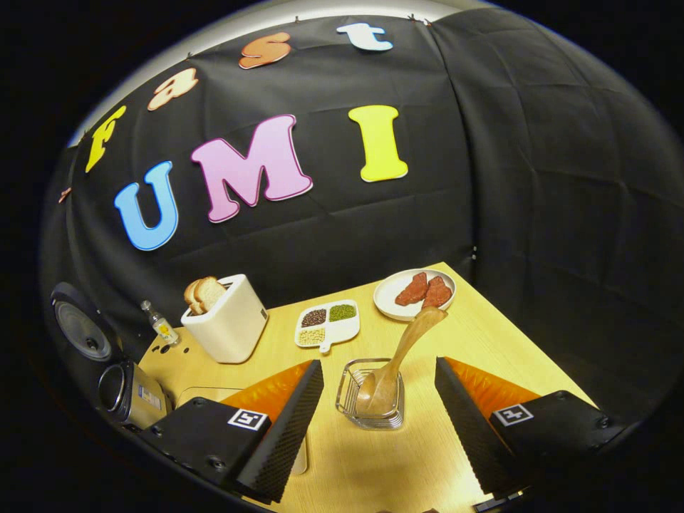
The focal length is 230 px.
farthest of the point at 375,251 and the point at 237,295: The point at 375,251
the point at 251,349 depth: 48.5 cm
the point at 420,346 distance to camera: 36.6 cm
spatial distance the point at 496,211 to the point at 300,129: 77.1 cm
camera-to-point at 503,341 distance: 29.5 cm
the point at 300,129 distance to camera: 60.4 cm
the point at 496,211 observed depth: 70.8 cm
